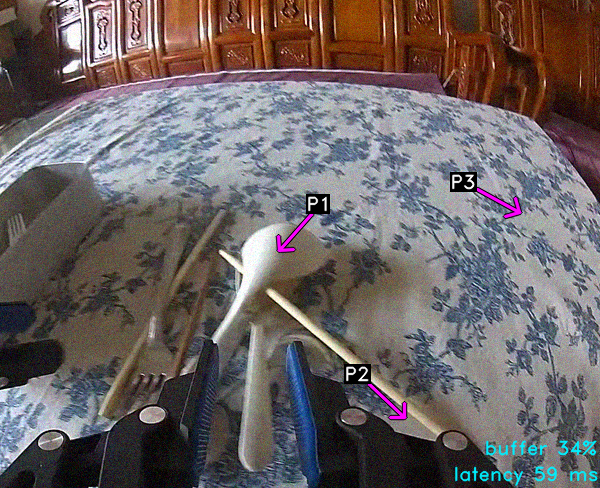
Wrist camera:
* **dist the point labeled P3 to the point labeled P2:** 9.6 inches
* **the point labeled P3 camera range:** 11.3 inches
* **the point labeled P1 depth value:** 8.3 inches
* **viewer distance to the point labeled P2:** 6.2 inches
